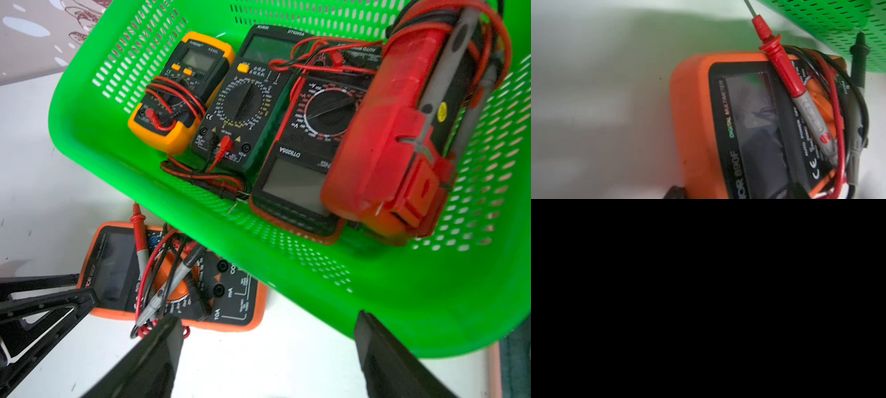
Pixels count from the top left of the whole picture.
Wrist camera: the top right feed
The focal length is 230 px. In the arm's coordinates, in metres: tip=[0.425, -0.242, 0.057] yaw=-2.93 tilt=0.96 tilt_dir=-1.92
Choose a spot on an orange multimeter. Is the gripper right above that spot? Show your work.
Orange multimeter: pixel (698, 130)
Going straight down, the gripper lands at: (737, 192)
Offset right in the image ~ -0.021 m
Offset up in the image ~ 0.023 m
Image right, in the arm's axes = (cos(yaw), sin(yaw)) = (cos(-2.93), sin(-2.93)) = (-0.978, -0.210)
Image up, in the arm's axes = (-sin(yaw), cos(yaw)) = (0.210, -0.978)
Move = offset right * image right + offset up * image up = -0.021 * (-0.978, -0.210) + 0.023 * (0.210, -0.978) = (0.025, -0.018) m
Target = tip + move = (0.425, -0.242) + (0.025, -0.018) = (0.450, -0.260) m
Length of the move = sqrt(0.025**2 + (-0.018)**2) = 0.031 m
Lined up (within 0.02 m)? 0.031 >= 0.02, so no
